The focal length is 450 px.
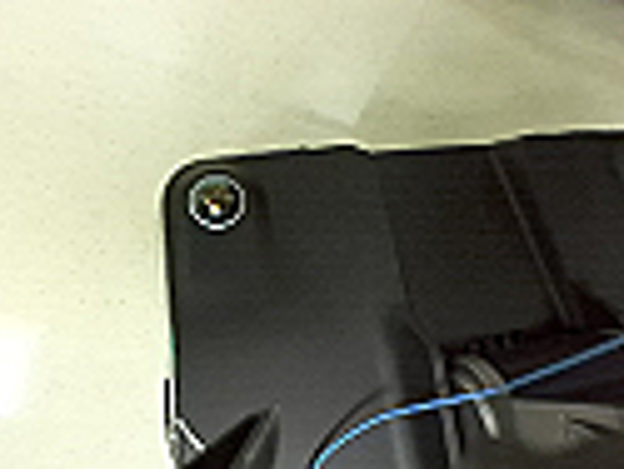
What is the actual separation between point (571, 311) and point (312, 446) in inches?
12.18

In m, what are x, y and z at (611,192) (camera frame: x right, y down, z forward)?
(0.363, -0.052, 0.524)

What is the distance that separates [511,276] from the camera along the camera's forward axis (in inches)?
19.53

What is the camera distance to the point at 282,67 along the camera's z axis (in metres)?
0.832

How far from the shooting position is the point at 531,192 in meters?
0.515

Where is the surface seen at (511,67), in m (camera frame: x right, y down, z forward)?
(0.411, -0.345, 0.904)

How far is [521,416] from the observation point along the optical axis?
31.1 centimetres

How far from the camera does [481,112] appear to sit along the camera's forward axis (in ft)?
2.882

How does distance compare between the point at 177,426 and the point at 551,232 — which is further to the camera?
the point at 551,232

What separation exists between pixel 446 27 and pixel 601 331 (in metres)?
0.706

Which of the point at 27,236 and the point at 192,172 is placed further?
the point at 27,236

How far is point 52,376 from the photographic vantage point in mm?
661

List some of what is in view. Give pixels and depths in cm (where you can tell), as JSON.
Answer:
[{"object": "pale floor", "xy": [77, 152], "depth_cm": 74.2}, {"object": "thin blue cable", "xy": [551, 371]}]

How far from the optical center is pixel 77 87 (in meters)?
0.767

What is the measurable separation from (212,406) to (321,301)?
0.436 ft

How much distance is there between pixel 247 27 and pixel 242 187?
50.8 centimetres

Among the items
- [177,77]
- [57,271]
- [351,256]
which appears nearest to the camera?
[351,256]

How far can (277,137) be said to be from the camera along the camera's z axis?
0.796m
